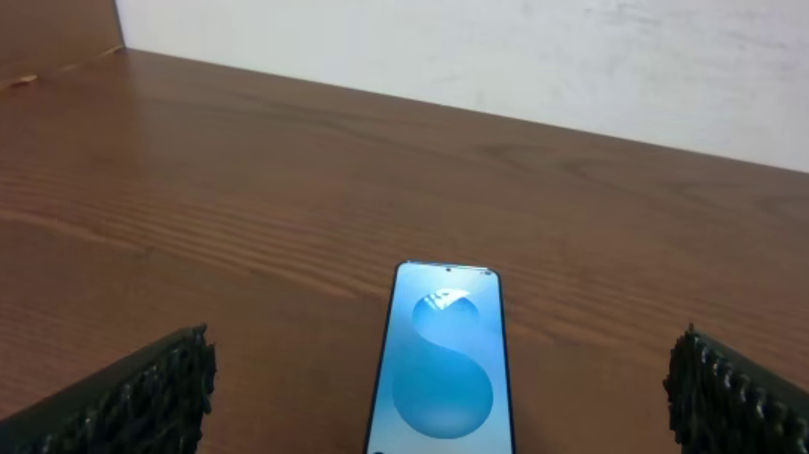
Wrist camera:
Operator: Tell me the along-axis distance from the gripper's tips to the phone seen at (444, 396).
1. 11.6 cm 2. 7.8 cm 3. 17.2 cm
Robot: 1.
